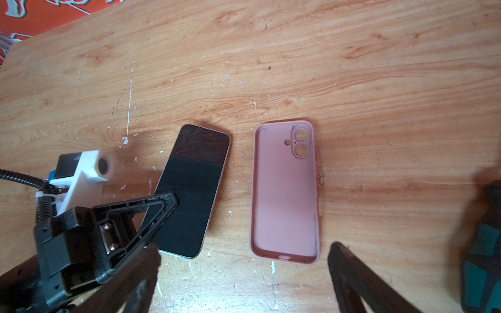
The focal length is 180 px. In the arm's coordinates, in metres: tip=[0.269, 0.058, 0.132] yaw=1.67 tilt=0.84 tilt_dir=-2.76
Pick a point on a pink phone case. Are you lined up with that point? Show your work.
Pink phone case: pixel (284, 220)
Where the gripper would land if lowered vertically: (273, 232)
Offset right in the picture ≈ 0.013 m
Offset up in the picture ≈ 0.013 m
Picture right, in the arm's axes = (cos(yaw), sin(yaw)) = (cos(1.67), sin(1.67)) = (-0.099, 0.995)
Picture up, in the arm's axes = (-sin(yaw), cos(yaw)) = (-0.995, -0.099)
Move = offset right × picture right + offset up × picture up = 0.013 × (-0.099, 0.995) + 0.013 × (-0.995, -0.099) = (-0.014, 0.012) m
Goal = tip + move = (0.269, 0.058) + (-0.014, 0.012) = (0.255, 0.070) m
Distance to move = √((-0.014)² + 0.012²) = 0.018 m
Lined up (within 0.02 m)? 0.018 < 0.02, so yes
